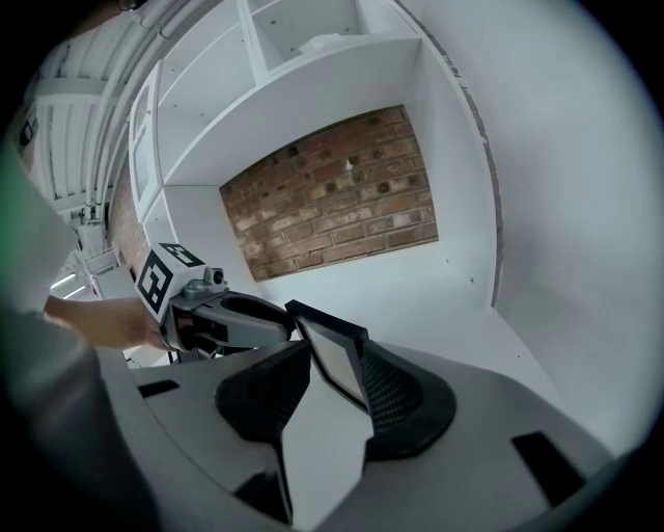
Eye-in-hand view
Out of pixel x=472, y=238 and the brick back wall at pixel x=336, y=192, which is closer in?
pixel x=472, y=238
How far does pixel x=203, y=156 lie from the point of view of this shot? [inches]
11.5 inches
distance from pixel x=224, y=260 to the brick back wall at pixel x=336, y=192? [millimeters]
469 millimeters
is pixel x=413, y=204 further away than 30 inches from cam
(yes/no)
no
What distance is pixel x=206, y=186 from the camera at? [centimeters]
45.0 centimeters
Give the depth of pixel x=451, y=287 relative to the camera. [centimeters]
33.5 centimeters
